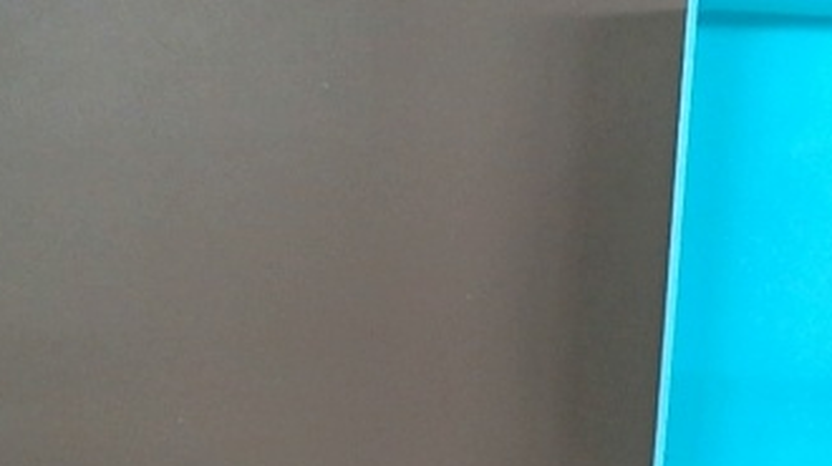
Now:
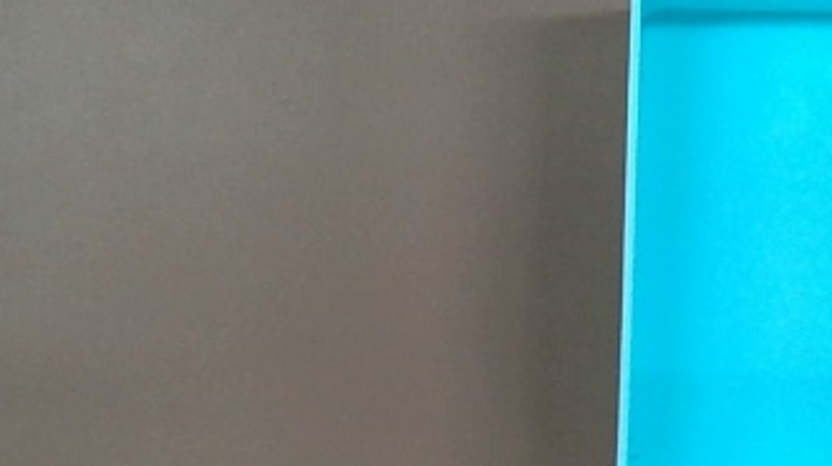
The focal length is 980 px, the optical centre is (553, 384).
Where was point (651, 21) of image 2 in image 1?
[704, 22]
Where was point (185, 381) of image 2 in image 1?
[216, 368]
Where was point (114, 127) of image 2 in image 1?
[154, 110]
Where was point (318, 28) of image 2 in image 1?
[364, 18]
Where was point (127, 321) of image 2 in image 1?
[160, 305]
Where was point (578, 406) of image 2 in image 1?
[610, 405]
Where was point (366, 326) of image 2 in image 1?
[400, 318]
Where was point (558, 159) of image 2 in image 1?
[599, 158]
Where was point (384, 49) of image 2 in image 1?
[429, 41]
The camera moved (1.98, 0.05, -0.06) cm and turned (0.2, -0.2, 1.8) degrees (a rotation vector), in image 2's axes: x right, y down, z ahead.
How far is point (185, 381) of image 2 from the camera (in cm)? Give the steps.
In image 1: (216, 368)
Lens distortion: small
Without the rotation = (216, 368) rotated by (-0.2, 0.2, -1.8) degrees = (220, 382)
Disparity in x = 220 − 185 = 35 px
Pixels from centre = 220 − 553 = -333 px
Depth = (focal length × move right − pixels from centre × move ahead) / disparity = (980 × 1.98 − (-333) × (-0.06)) / 35 = (1940.4 − 19.98) / 35 = 1920.42 / 35 = 54.9 cm
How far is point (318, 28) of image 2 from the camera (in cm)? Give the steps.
In image 1: (364, 18)
Lens distortion: small
Without the rotation = (364, 18) rotated by (-0.2, 0.2, -1.8) degrees = (356, 28)
Disparity in x = 356 − 318 = 38 px
Pixels from centre = 356 − 553 = -197 px
Depth = (focal length × move right − pixels from centre × move ahead) / disparity = (980 × 1.98 − (-197) × (-0.06)) / 38 = (1940.4 − 11.82) / 38 = 1928.58 / 38 = 50.8 cm
